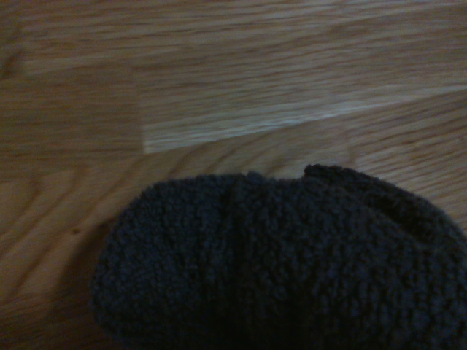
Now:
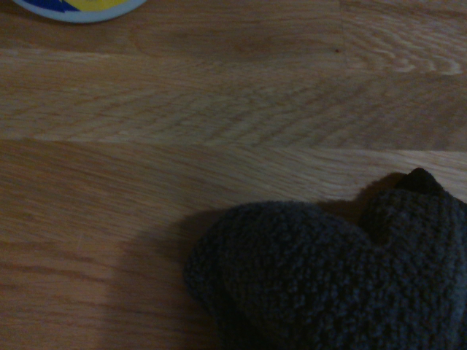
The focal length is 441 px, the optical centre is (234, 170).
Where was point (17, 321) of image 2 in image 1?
out of view
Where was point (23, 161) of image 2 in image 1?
out of view
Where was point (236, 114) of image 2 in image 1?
out of view
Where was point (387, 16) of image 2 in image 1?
out of view
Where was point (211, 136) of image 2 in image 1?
out of view
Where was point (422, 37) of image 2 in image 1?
out of view
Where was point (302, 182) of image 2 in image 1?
out of view
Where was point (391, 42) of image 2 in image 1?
out of view
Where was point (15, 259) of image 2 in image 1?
out of view
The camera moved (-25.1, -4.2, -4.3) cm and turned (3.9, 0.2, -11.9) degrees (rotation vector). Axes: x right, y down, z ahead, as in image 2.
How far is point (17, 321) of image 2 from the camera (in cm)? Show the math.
Same point in image 1: out of view, so can't triangulate
Depth by eye ≈ 18.9 cm
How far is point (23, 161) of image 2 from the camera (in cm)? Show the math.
Same point in image 1: out of view, so can't triangulate
Depth by eye ≈ 20.8 cm
